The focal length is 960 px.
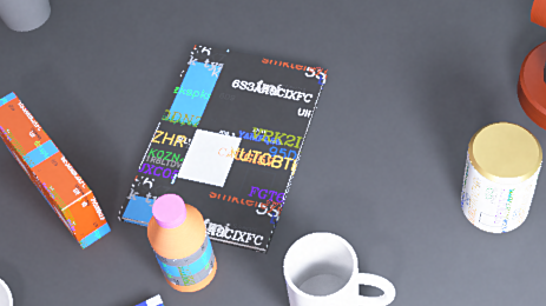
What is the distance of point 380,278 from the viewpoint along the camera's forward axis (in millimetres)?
915

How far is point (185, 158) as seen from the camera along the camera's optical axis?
108.8 cm

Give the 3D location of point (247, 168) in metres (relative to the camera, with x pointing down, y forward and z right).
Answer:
(0.018, 1.074, -0.028)

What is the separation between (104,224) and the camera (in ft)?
3.420

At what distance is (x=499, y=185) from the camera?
0.928m

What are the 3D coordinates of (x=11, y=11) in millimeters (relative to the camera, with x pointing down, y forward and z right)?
(-172, 1184, -316)

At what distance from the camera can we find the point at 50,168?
1.006 metres

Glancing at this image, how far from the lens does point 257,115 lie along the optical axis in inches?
43.74

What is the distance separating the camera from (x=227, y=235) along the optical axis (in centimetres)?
103.1

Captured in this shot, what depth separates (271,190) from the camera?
1.056 meters

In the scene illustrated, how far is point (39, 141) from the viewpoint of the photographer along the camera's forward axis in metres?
1.026
